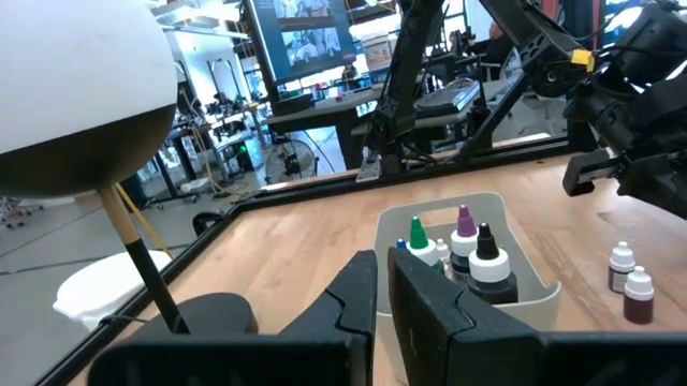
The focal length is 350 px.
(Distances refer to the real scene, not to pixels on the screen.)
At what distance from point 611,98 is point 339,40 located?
1.241 metres

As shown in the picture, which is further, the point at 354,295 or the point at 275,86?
the point at 275,86

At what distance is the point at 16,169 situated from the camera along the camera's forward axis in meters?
0.227

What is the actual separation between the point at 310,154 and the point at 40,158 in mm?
3172

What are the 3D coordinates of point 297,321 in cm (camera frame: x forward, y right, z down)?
(6.3, -0.9, 2.2)

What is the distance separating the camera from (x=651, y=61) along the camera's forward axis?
368mm

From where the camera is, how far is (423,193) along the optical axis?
2.169ft

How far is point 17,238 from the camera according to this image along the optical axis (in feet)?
13.830

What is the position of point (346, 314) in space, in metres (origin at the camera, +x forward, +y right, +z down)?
(0.065, 0.000, 0.022)

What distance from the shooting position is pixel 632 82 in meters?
0.385

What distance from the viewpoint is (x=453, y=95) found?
3.361 feet

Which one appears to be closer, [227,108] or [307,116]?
[307,116]

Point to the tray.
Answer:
(526, 298)

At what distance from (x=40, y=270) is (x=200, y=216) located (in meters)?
3.583

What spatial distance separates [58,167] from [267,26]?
1.025m

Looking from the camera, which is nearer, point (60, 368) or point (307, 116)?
point (60, 368)

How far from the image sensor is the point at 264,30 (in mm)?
1107

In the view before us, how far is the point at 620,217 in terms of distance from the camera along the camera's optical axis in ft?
1.408
